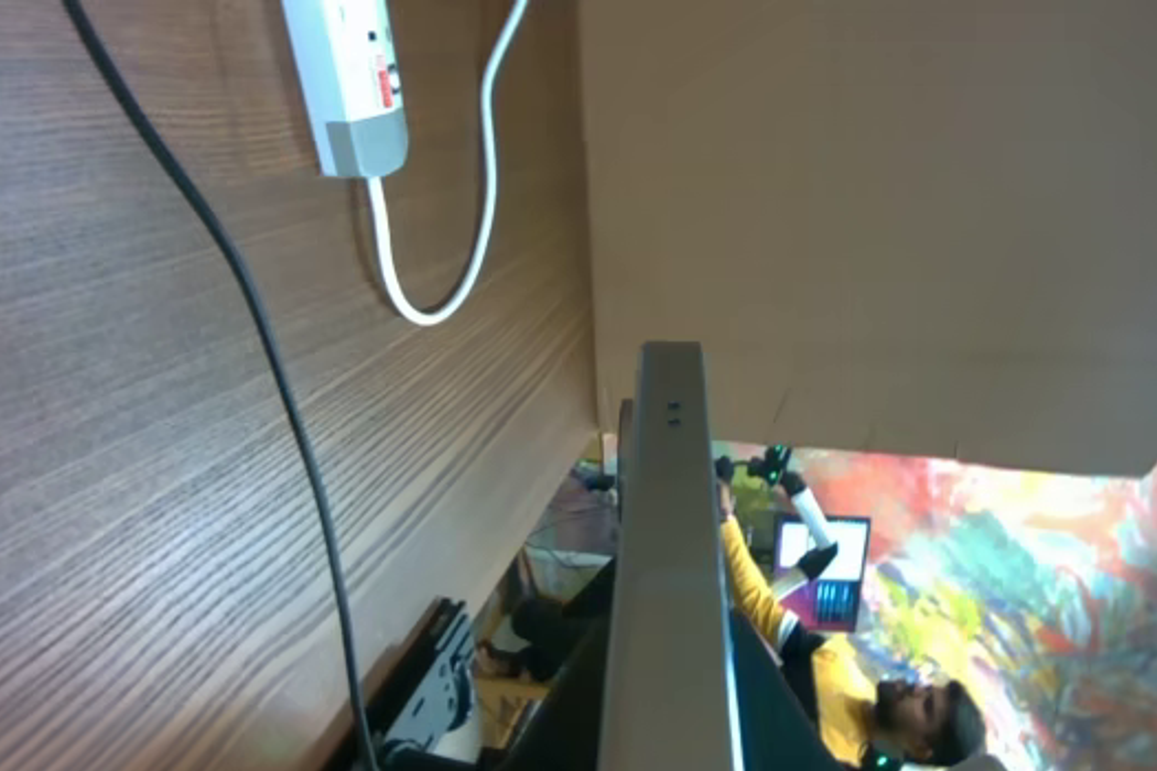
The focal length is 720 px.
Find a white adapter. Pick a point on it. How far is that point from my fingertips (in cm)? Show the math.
Where the fingertips would meet: pixel (662, 651), depth: about 9.5 cm
White adapter: pixel (342, 36), depth: about 35.9 cm
Forward = object depth - fingertip depth = 35.9 - 9.5 = 26.4 cm
Right of the fingertips: about -16.5 cm
Down from the fingertips: about -21.8 cm
Total distance = sqrt(forward^2 + right^2 + down^2) = sqrt(26.4^2 + (-16.5)^2 + (-21.8)^2) = 38.0 cm
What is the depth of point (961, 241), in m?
0.723
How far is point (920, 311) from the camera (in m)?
0.765
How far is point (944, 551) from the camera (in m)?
2.635
